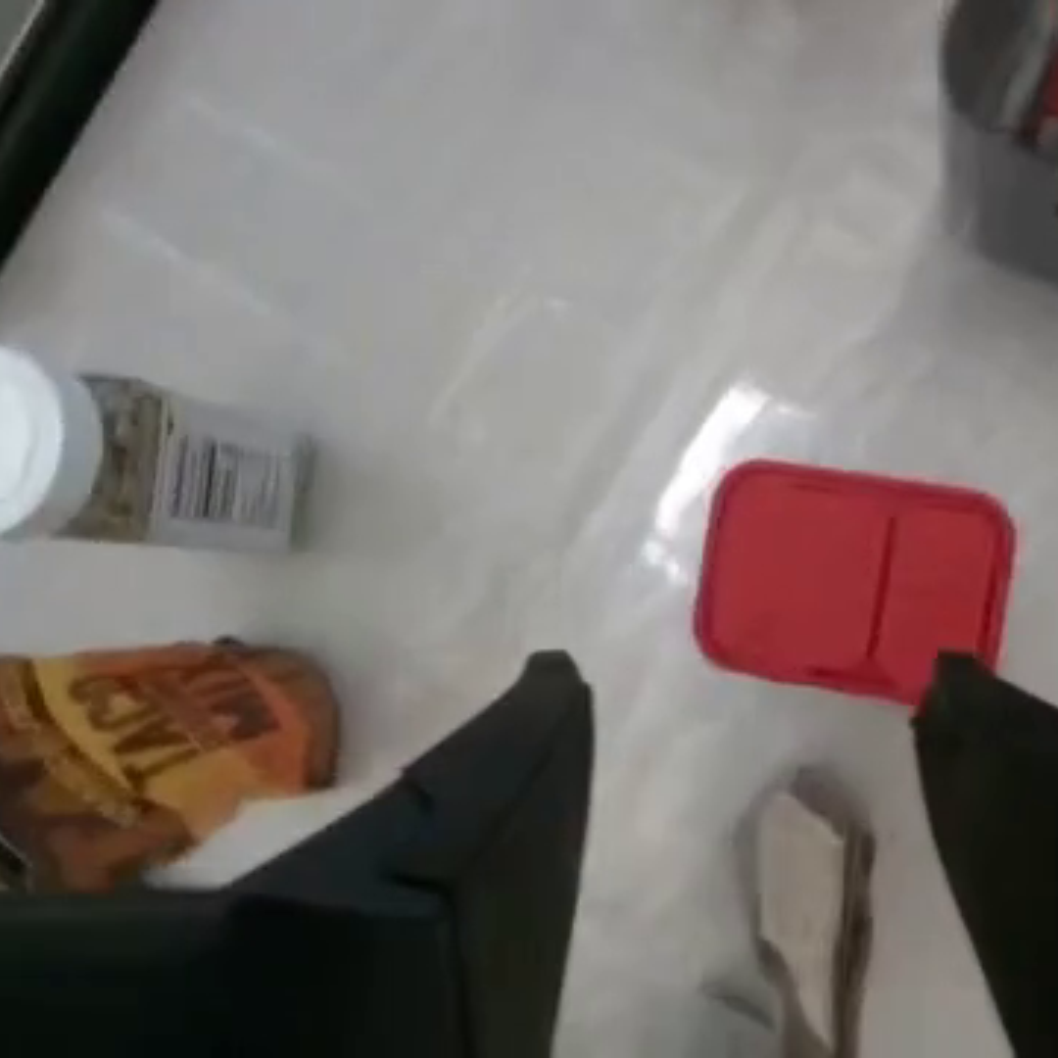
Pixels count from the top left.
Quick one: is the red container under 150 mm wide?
Yes.
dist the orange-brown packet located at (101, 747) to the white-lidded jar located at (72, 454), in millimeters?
75
